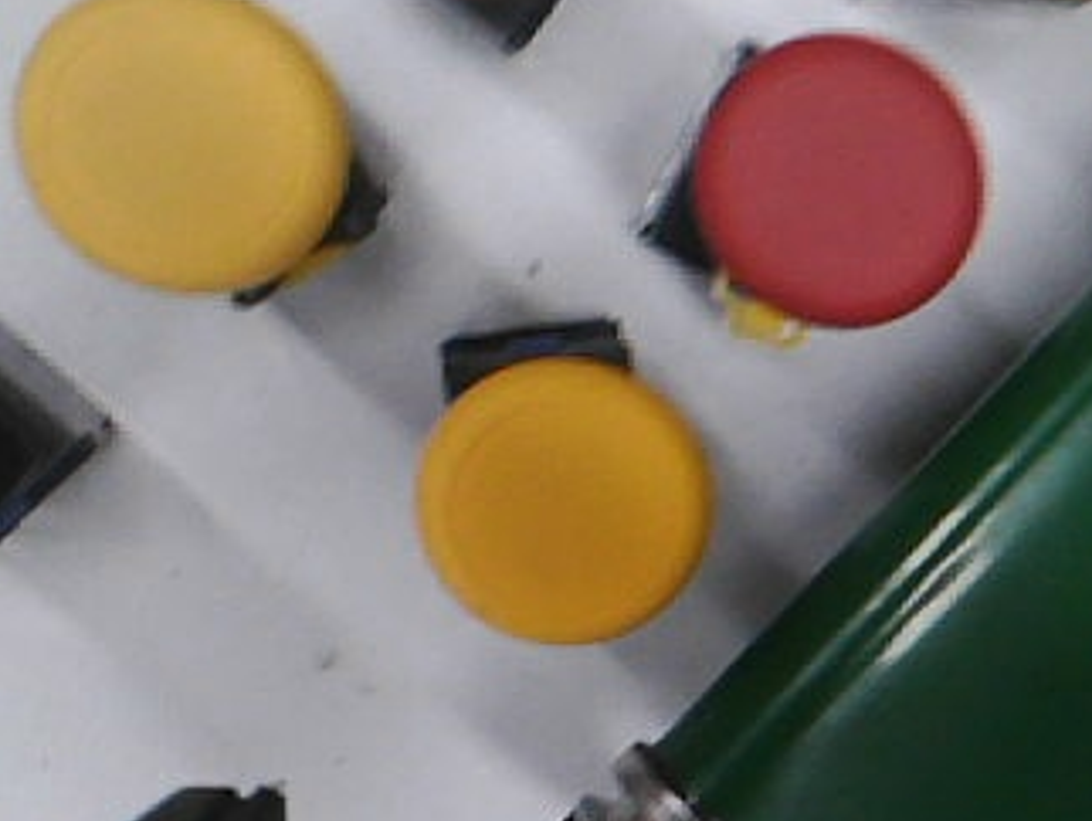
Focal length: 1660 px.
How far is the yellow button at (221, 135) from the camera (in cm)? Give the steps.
Actual span ≈ 3.7 cm
Edge pixels: (18, 135), (347, 135)
Apparent span = 347 - 18 = 329 px
Distance from the camera = focal length × actual span / apparent span = 1660 × 3.7 / 329 = 18.7 cm
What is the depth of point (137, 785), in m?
0.29
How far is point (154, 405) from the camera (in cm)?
27.7
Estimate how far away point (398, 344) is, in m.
0.28
